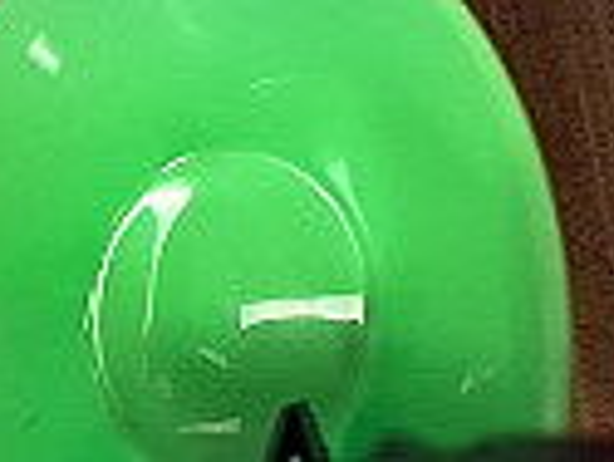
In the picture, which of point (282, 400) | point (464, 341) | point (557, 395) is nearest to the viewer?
point (557, 395)

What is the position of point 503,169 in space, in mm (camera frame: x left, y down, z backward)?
(-34, -11, -79)

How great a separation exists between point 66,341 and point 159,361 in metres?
0.04

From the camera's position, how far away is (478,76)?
7.9cm

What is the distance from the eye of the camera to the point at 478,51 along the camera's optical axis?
0.256 feet

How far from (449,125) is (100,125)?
0.476ft

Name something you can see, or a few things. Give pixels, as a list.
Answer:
- green bowl (213, 282)

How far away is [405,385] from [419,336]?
1.4 centimetres

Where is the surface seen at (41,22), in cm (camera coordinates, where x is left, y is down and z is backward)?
(9.1, -7.2, -14.4)

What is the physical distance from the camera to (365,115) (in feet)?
0.40

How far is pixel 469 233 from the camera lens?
97 millimetres

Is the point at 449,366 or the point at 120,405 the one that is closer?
the point at 449,366

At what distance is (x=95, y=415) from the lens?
18.9 centimetres

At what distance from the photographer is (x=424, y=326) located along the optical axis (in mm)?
117

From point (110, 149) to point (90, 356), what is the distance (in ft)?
0.31

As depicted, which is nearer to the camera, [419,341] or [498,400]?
[498,400]

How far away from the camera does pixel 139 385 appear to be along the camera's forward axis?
19.3 centimetres

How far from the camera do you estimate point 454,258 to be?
0.339 feet
